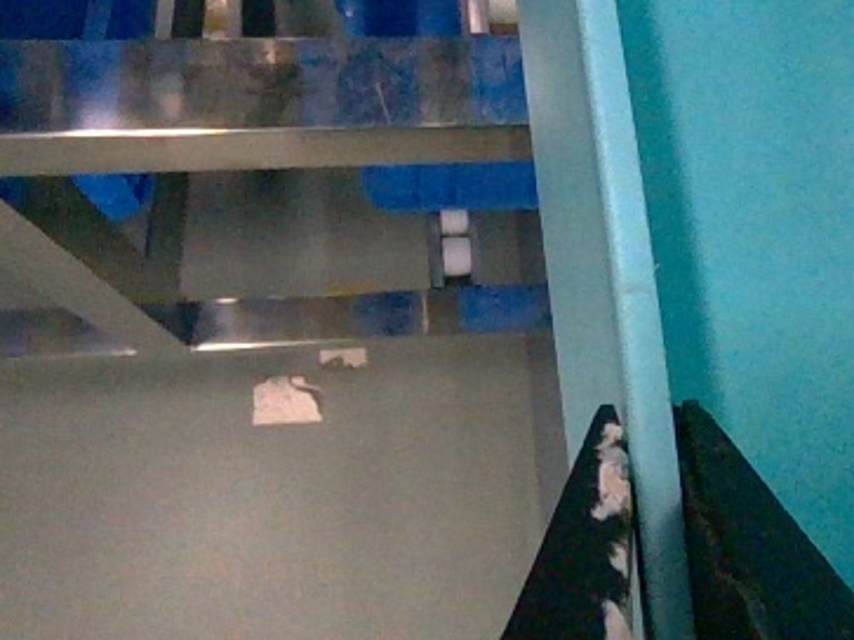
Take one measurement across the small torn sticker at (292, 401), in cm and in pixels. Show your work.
Physical span: about 5.9 cm
Edges: (255, 401), (318, 401)
Apparent span = 318 - 255 = 63 px
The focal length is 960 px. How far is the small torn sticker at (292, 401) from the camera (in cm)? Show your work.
Distance from the camera = focal length * physical span / apparent span = 960 * 5.9 / 63 = 89.9 cm
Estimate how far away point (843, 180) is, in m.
0.205
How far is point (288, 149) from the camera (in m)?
0.337
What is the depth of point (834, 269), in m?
0.200
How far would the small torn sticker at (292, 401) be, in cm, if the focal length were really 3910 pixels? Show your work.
Distance from the camera = focal length * physical span / apparent span = 3910 * 5.9 / 63 = 366.2 cm
